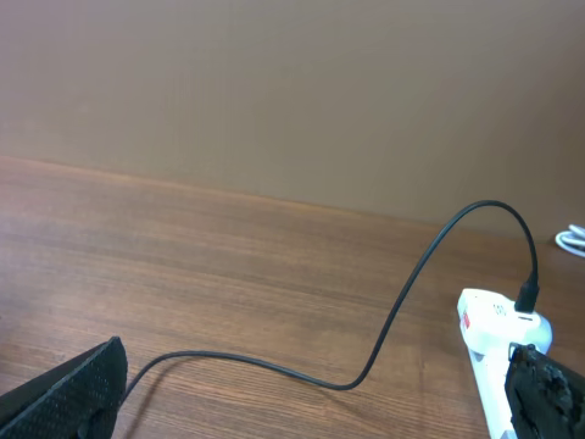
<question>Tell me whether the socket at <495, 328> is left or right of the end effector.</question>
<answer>right</answer>
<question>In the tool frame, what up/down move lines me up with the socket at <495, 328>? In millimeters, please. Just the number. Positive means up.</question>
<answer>-146</answer>
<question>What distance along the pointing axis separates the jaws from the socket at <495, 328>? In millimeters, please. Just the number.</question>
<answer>186</answer>
